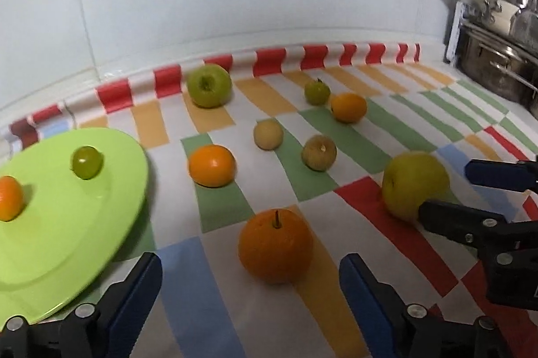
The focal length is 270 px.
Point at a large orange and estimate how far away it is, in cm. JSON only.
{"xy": [274, 240], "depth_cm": 12.9}
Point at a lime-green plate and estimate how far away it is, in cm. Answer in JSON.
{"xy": [26, 266], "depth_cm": 14.0}
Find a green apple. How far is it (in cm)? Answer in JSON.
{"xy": [414, 178], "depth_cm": 14.7}
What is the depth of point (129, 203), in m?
0.17
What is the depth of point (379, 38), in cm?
40.3
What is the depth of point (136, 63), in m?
0.30
